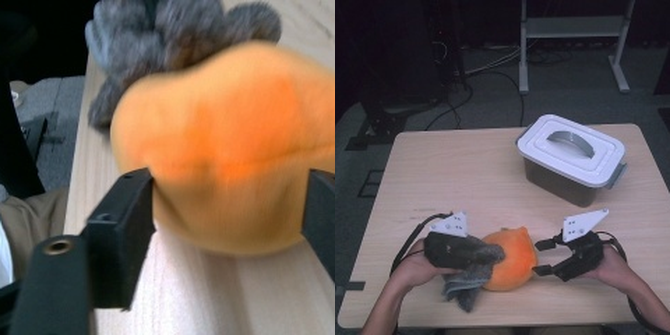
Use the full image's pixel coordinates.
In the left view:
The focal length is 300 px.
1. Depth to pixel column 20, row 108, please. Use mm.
1589 millimeters.
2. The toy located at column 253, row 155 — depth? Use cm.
9.9 centimeters.
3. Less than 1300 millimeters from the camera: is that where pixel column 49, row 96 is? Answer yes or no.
No.
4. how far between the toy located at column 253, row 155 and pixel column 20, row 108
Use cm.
169.6 centimeters.
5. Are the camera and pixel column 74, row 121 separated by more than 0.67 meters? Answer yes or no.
Yes.
